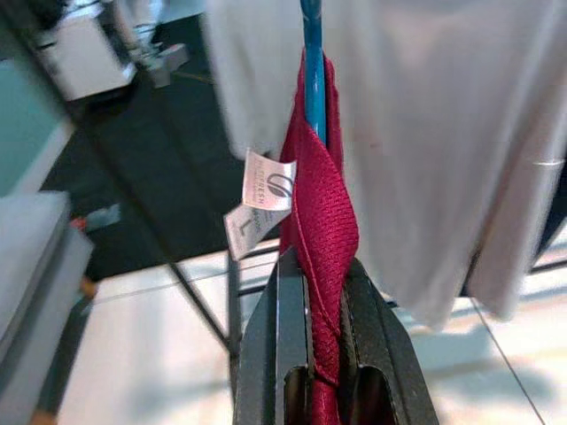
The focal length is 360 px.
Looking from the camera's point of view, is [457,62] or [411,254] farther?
[411,254]

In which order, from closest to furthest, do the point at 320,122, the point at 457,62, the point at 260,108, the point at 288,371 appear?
the point at 288,371 → the point at 320,122 → the point at 457,62 → the point at 260,108

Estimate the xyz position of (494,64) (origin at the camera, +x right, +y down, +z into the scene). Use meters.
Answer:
(0.171, -0.117, 0.290)

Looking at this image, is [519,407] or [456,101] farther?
[519,407]

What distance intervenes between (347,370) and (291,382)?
12 millimetres

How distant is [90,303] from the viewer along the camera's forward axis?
1.024 meters

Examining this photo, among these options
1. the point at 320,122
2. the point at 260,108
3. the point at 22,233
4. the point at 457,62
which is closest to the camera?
the point at 320,122

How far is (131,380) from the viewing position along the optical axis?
2.742 feet

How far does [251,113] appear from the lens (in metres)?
0.509

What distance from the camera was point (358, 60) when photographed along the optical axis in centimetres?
41.3

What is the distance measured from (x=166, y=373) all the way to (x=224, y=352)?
5.64 inches

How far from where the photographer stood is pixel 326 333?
7.3cm

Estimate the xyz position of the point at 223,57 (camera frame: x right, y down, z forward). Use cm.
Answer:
(-7.6, -19.1, 45.5)

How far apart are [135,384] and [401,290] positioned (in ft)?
2.095

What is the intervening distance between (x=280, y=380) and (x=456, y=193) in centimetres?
44.1

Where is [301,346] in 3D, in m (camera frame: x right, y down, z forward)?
(0.003, 0.025, 0.064)

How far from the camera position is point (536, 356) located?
0.731 m

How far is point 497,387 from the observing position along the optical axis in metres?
0.704

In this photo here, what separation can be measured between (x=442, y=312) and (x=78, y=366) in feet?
2.809

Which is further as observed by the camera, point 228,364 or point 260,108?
point 228,364

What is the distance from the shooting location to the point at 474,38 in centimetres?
28.5

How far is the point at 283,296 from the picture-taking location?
0.071 meters

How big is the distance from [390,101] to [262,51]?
0.556 ft
